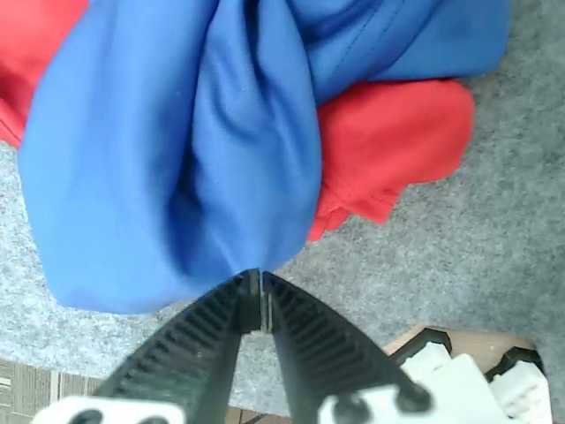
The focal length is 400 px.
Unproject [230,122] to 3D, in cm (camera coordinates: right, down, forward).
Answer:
(-1.7, -3.0, 13.4)

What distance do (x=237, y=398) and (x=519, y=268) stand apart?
7.25 inches

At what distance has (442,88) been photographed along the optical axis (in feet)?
0.492

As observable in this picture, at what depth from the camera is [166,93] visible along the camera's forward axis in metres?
0.123

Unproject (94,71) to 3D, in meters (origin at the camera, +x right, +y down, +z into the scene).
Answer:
(-0.060, -0.046, 0.129)

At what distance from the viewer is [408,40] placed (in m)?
0.143

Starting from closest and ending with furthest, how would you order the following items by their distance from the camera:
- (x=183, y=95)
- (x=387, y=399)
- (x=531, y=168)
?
(x=387, y=399)
(x=183, y=95)
(x=531, y=168)

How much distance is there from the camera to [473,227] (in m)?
0.209

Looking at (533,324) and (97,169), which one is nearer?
(97,169)

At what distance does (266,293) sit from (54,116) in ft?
0.318

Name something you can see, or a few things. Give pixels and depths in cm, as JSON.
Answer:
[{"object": "blue shirt", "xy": [177, 159], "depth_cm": 13.3}, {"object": "red shirt", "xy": [389, 140], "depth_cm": 15.6}]

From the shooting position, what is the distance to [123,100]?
12.2cm

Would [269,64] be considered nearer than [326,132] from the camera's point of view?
Yes

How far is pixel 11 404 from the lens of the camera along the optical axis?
118.7 centimetres

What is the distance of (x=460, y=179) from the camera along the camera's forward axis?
0.201m

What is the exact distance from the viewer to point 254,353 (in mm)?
244

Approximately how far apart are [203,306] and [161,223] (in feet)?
0.118

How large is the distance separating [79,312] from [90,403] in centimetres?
18.6
